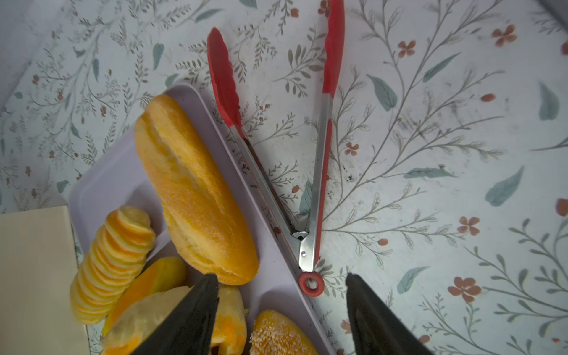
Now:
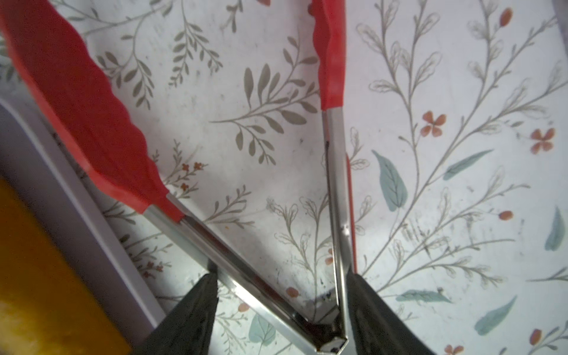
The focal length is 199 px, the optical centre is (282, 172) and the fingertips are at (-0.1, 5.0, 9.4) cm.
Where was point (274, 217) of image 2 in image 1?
[309, 127]
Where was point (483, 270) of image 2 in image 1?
[480, 146]
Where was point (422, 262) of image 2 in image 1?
[419, 145]
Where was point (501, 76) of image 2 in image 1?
[452, 4]
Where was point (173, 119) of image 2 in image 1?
[255, 84]
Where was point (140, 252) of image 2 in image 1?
[239, 159]
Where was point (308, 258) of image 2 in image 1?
[333, 152]
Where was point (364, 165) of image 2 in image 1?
[362, 84]
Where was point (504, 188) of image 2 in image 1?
[479, 77]
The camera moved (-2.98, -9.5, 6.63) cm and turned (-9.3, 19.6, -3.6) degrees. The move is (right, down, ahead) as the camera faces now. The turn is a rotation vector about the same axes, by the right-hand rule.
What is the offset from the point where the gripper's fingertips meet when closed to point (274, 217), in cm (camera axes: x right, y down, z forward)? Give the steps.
Same point in image 1: (309, 127)
Lens distortion: small
Corrected for the turn = (309, 127) rotated by (9.3, -19.6, 3.6) degrees = (244, 90)
Disparity in y = 90 - 217 = -127 px
Pixels from centre = 90 - 172 = -82 px
Depth = (focal length · move down - pixels from centre · move ahead) / disparity = (199 · (-9.5) - (-82) · 6.63) / (-127) = (-1890.5 - (-543.66)) / (-127) = -1346.84 / (-127) = 10.6 cm
Right of the camera ≈ -0.4 cm
Down from the camera ≈ 2.2 cm
From the fingertips = (right, down, depth) - fingertips = (-0.4, 2.2, 10.6) - (-0.1, 5.0, 9.4) = (-0.3, -2.8, 1.2) cm
Is that point where the fingertips would close? no
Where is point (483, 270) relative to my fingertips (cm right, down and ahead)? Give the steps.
Same point in image 1: (480, 146)
Lens distortion: small
Corrected for the turn = (480, 146) rotated by (9.3, -19.6, 3.6) degrees = (381, 130)
Disparity in y = 130 - 270 = -140 px
Pixels from centre = 130 - 172 = -42 px
Depth = (focal length · move down - pixels from centre · move ahead) / disparity = (199 · (-9.5) - (-42) · 6.63) / (-140) = (-1890.5 - (-278.46)) / (-140) = -1612.04 / (-140) = 11.5 cm
Right of the camera ≈ 11.7 cm
Down from the camera ≈ 5.3 cm
From the fingertips = (right, down, depth) - fingertips = (11.7, 5.3, 11.5) - (-0.1, 5.0, 9.4) = (11.8, 0.3, 2.1) cm
Is that point where the fingertips would close? no
